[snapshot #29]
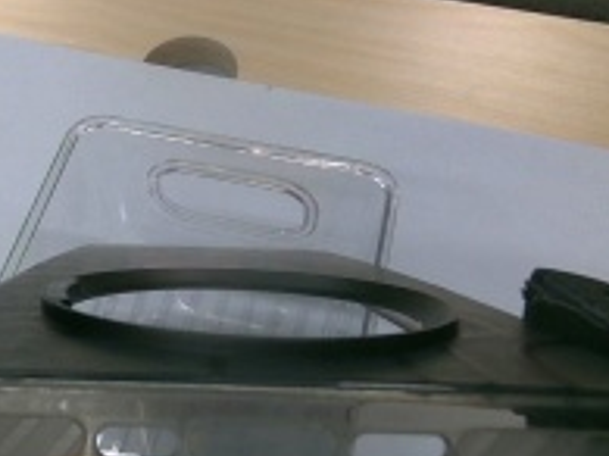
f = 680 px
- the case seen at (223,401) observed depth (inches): 2.6
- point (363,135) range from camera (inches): 11.9
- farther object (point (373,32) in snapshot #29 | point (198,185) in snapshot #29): point (373,32) in snapshot #29
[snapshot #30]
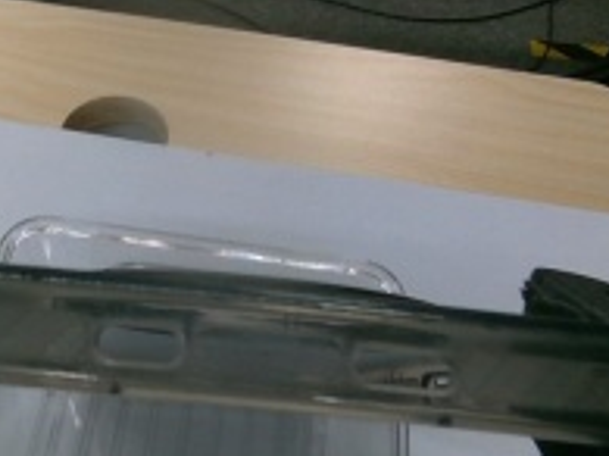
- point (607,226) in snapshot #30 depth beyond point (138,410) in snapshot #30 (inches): 3.1
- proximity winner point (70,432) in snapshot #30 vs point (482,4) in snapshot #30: point (70,432) in snapshot #30
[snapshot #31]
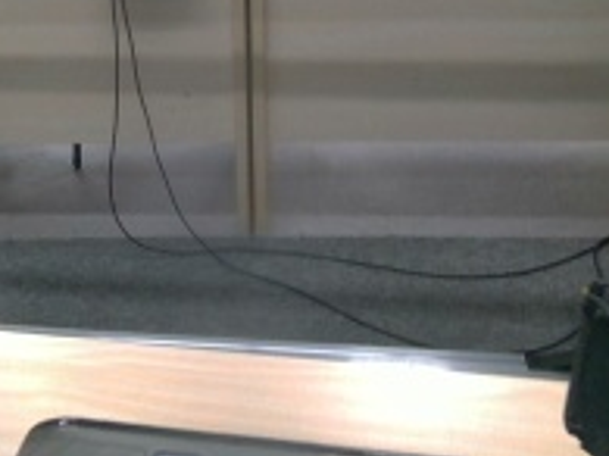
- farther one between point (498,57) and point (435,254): point (435,254)
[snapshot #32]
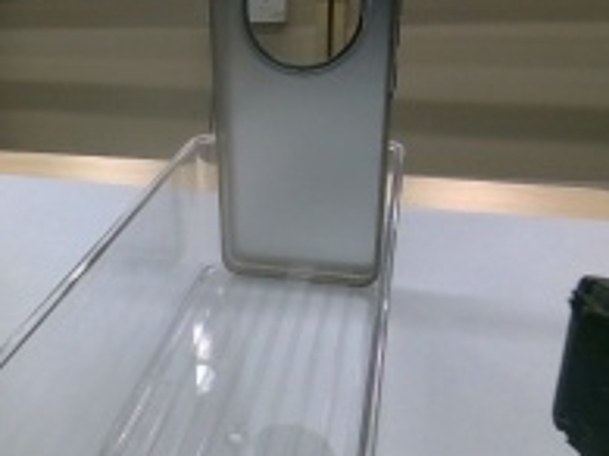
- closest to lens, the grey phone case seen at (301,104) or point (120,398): point (120,398)
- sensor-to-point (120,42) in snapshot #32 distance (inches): 60.7
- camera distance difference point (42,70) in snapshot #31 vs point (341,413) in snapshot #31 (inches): 38.6
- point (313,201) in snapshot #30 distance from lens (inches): 10.8
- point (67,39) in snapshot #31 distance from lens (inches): 50.4
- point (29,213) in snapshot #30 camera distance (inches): 9.8
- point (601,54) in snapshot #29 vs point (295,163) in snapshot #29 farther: point (601,54) in snapshot #29
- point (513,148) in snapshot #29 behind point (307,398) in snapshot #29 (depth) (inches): 9.3
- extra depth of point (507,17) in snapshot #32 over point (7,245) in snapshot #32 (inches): 41.6
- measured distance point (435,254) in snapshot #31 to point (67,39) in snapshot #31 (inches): 35.7
